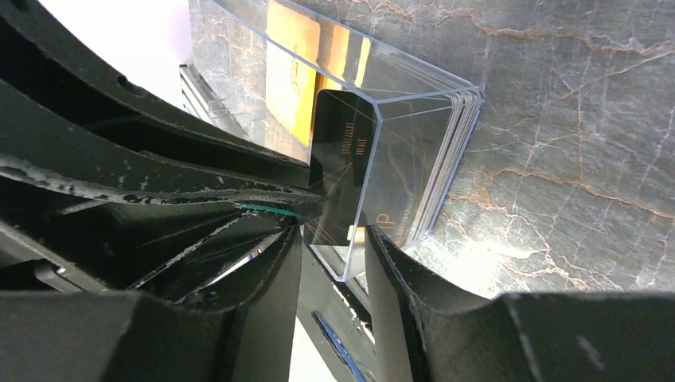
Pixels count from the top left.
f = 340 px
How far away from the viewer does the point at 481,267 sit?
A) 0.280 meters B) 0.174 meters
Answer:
B)
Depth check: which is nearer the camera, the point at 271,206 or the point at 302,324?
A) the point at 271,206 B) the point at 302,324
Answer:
A)
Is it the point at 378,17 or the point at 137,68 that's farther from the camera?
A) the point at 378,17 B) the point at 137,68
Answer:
B)
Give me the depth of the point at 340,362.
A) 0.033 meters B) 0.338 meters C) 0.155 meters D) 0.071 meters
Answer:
B)
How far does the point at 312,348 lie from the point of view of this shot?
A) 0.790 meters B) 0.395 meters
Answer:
B)
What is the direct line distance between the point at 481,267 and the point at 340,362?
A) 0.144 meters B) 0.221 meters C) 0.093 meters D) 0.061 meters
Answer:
B)
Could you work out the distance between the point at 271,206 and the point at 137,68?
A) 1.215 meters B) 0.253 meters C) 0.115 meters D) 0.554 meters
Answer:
D)
